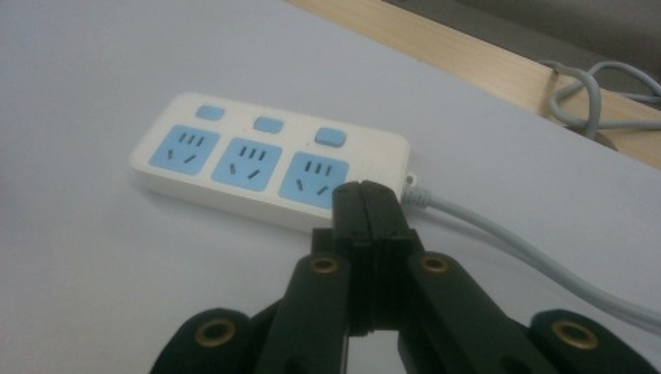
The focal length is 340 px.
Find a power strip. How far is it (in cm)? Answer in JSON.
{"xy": [251, 159], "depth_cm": 20.7}
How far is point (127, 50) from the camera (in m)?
0.310
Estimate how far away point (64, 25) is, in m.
0.330
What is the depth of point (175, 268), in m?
0.200
